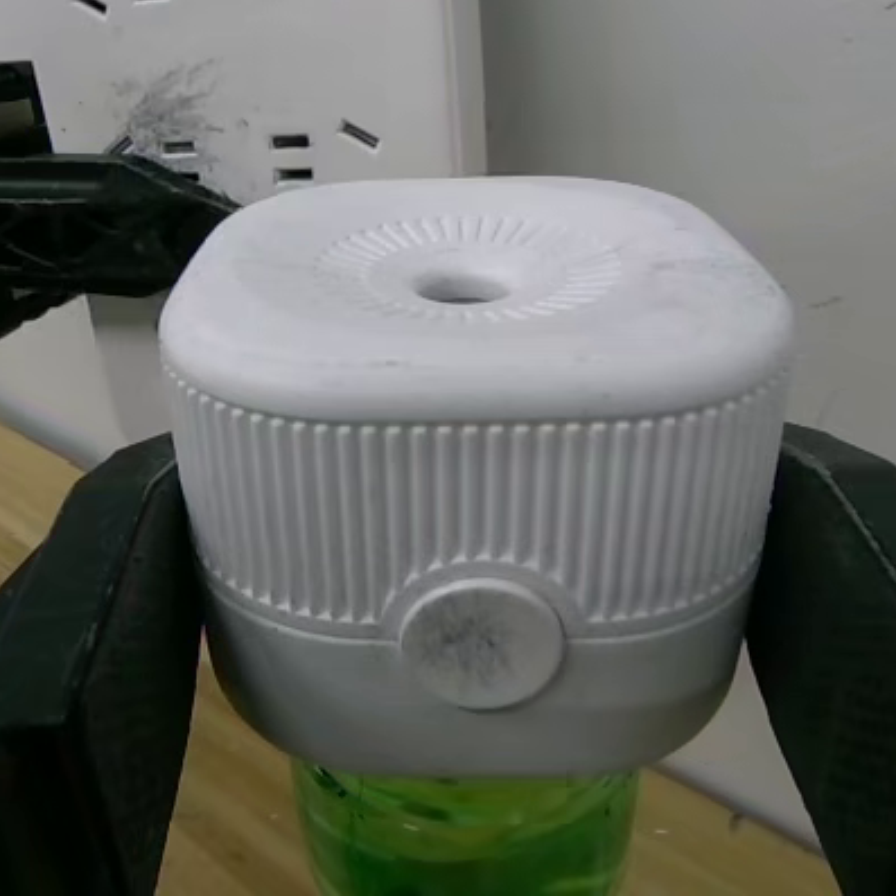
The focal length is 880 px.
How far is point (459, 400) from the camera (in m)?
0.064
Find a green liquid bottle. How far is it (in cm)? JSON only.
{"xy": [463, 833], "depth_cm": 8.5}
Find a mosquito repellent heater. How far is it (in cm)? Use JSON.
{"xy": [472, 493], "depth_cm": 6.6}
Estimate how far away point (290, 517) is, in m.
0.069
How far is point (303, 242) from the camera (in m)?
0.093
